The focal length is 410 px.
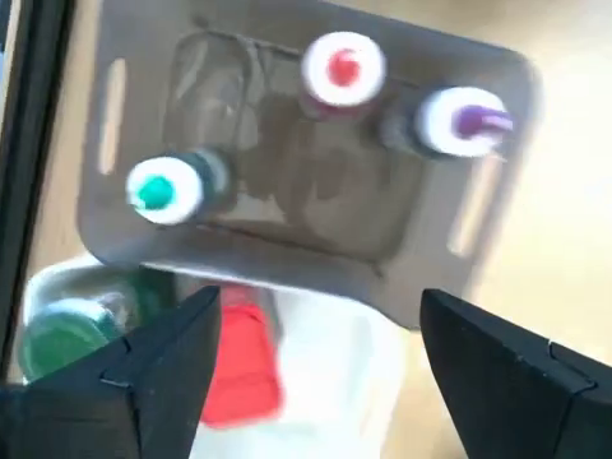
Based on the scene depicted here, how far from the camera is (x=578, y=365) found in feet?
0.223

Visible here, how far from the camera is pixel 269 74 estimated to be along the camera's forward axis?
10.05 inches

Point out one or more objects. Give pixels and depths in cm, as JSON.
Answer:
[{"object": "green-lidded jar", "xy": [74, 324], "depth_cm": 17.2}, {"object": "red-capped jar", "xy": [241, 364], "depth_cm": 20.5}]

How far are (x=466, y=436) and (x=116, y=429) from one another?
6.9 cm

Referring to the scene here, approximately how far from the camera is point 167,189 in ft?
0.556

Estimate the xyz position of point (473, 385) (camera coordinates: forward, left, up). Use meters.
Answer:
(0.083, -0.033, -0.031)

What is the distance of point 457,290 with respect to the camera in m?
0.296

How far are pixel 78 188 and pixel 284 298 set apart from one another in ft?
0.518

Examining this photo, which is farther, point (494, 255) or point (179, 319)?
point (494, 255)

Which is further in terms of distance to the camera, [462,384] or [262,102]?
[262,102]

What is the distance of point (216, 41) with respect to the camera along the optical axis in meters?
0.249

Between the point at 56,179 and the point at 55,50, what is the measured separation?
0.079 metres

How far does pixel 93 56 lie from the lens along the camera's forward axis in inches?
9.67

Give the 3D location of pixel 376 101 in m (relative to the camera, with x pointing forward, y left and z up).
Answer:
(0.263, -0.044, 0.081)

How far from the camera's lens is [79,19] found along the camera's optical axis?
240mm

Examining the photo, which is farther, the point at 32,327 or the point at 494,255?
the point at 494,255

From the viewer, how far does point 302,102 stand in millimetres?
261

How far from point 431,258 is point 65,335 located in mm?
226
